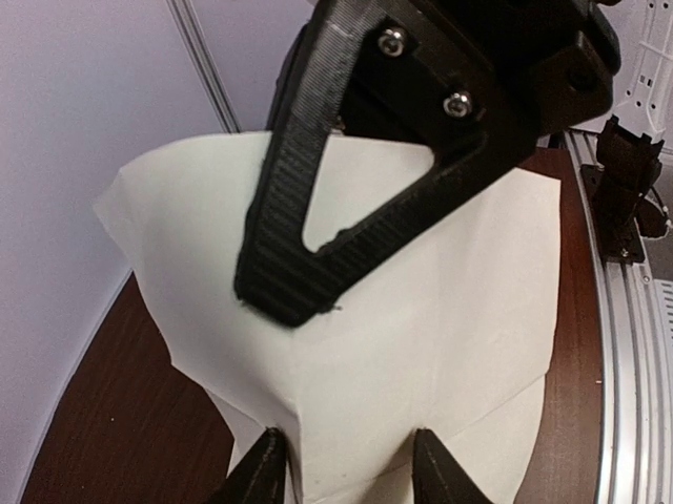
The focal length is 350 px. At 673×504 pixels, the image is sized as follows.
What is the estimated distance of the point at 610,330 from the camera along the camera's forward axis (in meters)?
0.323

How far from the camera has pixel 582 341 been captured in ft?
1.069

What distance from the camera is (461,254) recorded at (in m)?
0.099

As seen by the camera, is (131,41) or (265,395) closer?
(265,395)

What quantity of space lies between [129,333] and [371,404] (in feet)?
1.675

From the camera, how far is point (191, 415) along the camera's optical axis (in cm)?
36.6

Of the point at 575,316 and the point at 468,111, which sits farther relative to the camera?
the point at 575,316

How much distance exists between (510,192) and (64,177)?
1.964 ft

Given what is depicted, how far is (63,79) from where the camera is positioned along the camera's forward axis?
0.382 m

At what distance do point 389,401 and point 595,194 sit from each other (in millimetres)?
507

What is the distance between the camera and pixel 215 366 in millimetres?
78

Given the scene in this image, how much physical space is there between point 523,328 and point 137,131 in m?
0.674

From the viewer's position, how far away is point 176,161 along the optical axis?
64 millimetres

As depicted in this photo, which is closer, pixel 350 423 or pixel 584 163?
pixel 350 423

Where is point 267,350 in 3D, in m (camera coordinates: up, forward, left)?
(-0.018, 0.070, 0.016)

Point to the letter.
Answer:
[421,336]

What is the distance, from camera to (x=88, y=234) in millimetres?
481

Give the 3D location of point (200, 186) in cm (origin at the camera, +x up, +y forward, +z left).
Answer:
(1.5, 6.5, 2.9)
